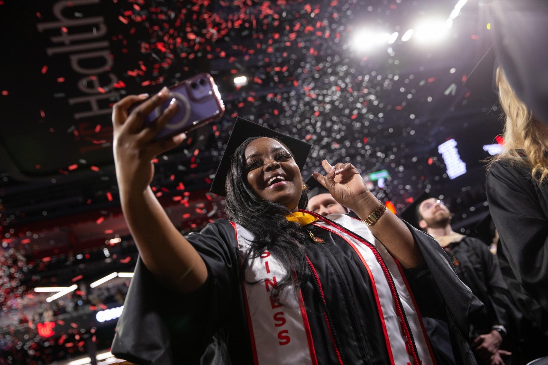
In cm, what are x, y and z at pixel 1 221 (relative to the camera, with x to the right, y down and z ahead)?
(-760, 109, 924)

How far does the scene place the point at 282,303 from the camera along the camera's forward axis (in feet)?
3.56

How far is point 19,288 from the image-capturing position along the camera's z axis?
13.4 m

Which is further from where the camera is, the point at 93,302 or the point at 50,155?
the point at 93,302

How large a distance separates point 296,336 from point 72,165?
256 centimetres

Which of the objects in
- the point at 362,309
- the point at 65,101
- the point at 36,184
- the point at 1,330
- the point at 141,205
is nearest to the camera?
the point at 141,205

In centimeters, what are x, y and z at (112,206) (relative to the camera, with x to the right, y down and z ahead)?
(-491, 73, 1005)

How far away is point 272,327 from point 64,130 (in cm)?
249

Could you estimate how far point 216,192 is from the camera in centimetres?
172

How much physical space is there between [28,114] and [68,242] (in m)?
9.13

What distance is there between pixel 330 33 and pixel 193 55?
5.05 metres

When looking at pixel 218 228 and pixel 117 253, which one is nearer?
pixel 218 228

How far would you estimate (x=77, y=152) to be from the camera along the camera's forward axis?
2.77 m

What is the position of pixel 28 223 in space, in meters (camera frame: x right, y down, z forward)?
(-7.06, 1.18, 9.53)

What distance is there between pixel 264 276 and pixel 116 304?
41.4 feet

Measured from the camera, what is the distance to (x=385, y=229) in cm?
131

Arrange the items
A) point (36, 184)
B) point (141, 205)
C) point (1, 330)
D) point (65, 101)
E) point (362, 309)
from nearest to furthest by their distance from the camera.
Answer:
1. point (141, 205)
2. point (362, 309)
3. point (65, 101)
4. point (36, 184)
5. point (1, 330)

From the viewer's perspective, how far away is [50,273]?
41.3 feet

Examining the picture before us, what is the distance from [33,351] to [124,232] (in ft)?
18.4

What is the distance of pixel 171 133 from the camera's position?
795mm

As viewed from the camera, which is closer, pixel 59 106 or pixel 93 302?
pixel 59 106

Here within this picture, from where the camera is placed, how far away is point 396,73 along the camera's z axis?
9.16 meters

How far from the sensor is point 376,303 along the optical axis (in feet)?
3.79
